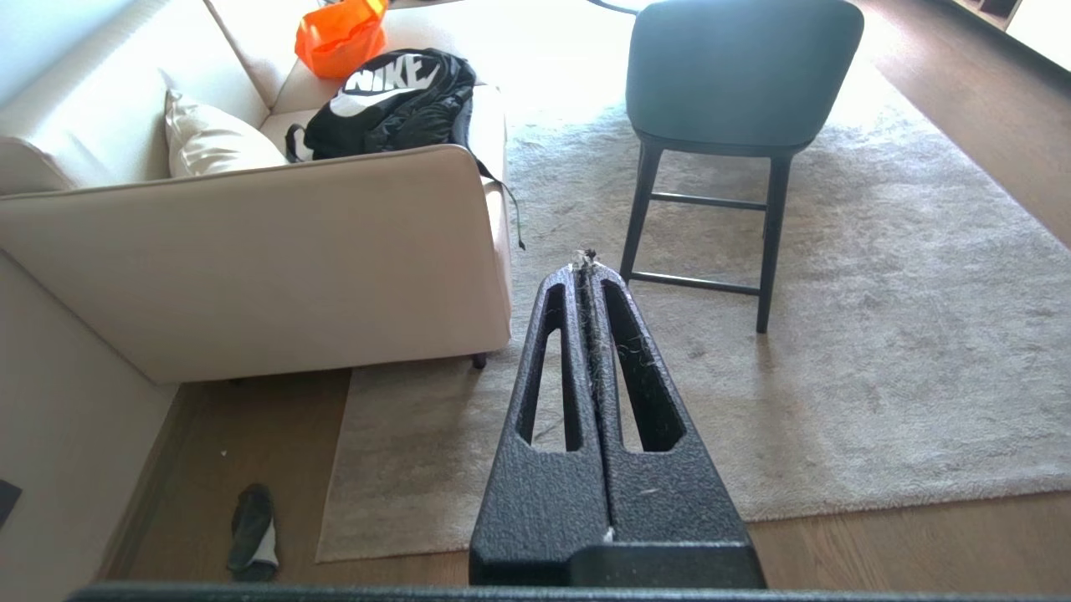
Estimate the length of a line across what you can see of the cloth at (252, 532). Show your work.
Physical size ≈ 8.5 cm
Opposite edges: (232, 532), (275, 532)
Apparent size = 275 - 232 = 43 px
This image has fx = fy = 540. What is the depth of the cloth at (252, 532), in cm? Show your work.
Distance = focal length × physical size / apparent size = 540 × 8.5 / 43 = 106.7 cm
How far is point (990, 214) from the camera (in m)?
1.576
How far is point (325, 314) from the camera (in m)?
1.104
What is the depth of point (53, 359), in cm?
101.7
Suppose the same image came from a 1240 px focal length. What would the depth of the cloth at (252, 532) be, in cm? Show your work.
Distance = focal length × physical size / apparent size = 1240 × 8.5 / 43 = 245.1 cm
